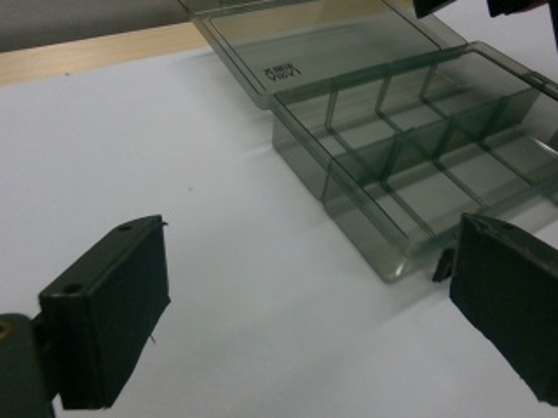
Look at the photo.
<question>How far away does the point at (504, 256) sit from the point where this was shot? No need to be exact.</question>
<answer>around 8cm</answer>
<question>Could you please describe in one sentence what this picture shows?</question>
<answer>A translucent grey-green plastic organiser with its lid open and empty compartments sits on a white surface, with the black fingers of a gripper in the foreground.</answer>
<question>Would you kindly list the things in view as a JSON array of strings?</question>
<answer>["translucent plastic compartment box", "white surface", "black gripper fingers"]</answer>
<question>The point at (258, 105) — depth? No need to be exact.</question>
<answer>around 26cm</answer>
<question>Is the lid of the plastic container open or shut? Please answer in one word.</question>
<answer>Open</answer>
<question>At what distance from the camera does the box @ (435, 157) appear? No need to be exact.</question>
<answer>around 26cm</answer>
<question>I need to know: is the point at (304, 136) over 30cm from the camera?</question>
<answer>no</answer>
